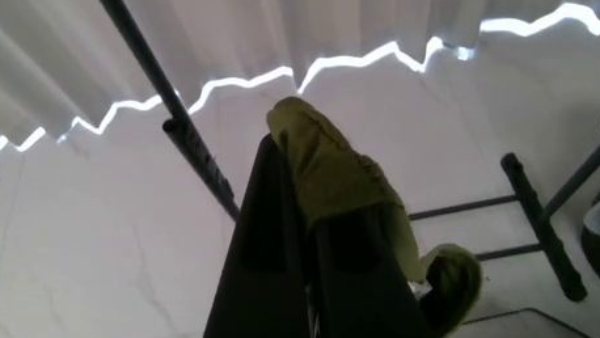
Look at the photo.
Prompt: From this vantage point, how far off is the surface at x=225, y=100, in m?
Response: about 1.539 m

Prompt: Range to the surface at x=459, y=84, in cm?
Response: about 144.8 cm

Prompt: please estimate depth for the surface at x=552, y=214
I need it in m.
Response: about 1.108 m

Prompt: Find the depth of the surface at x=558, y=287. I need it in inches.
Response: about 44.2 in

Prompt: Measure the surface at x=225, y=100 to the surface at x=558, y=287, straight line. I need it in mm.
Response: about 1131 mm

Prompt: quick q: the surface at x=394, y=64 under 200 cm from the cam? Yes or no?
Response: yes

